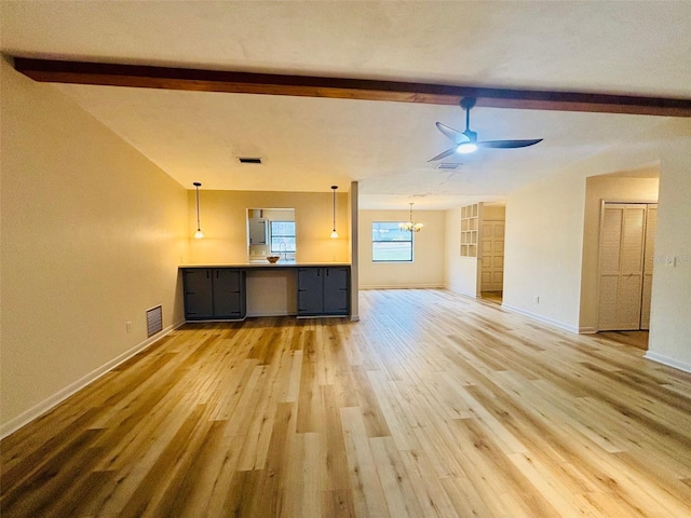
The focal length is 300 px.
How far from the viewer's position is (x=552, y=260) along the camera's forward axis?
504cm

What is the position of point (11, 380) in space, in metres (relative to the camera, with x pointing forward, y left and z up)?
(2.14, 2.37, -0.86)

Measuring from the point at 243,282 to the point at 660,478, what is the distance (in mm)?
5293

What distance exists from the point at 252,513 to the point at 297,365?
190 cm

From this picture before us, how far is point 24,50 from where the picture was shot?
7.06ft

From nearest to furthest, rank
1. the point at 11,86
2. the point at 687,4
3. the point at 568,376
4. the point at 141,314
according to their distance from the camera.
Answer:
the point at 687,4
the point at 11,86
the point at 568,376
the point at 141,314

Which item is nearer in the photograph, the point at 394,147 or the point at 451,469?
the point at 451,469

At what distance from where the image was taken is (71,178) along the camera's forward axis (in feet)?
8.91

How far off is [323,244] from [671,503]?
204 inches

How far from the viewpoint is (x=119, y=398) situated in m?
2.65

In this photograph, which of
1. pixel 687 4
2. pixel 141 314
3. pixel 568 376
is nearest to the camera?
pixel 687 4

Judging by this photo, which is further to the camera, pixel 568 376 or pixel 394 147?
pixel 394 147

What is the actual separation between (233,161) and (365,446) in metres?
3.97

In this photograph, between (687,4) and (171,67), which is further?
(171,67)

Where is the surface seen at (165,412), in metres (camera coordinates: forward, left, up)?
(2.43, 1.45, -1.24)

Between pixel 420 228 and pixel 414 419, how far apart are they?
23.4 ft

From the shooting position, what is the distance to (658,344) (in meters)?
3.51

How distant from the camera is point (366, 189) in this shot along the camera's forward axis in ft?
19.6

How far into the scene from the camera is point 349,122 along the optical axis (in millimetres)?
3369

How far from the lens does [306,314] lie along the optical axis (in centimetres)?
560

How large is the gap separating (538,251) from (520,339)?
1.91 m

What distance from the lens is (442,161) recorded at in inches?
177

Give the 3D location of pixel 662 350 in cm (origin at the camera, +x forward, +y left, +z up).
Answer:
(347, -363, -105)
